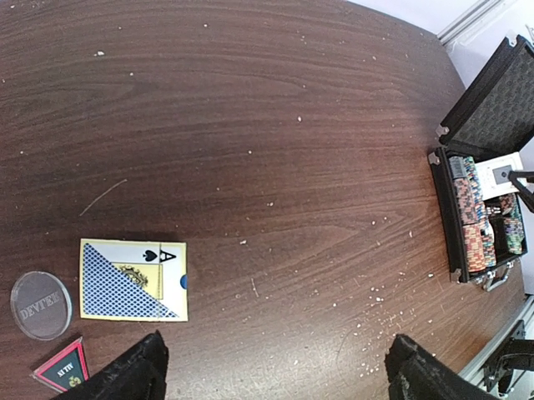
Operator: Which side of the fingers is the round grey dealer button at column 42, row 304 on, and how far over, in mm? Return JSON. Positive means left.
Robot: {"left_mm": 203}
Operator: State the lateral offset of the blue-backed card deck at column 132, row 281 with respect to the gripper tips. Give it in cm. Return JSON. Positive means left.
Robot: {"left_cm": 11.5}
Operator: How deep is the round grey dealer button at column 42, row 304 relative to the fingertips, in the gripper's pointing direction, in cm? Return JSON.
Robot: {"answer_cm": 6.2}
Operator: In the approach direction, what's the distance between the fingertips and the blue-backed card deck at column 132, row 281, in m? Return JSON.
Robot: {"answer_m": 0.094}
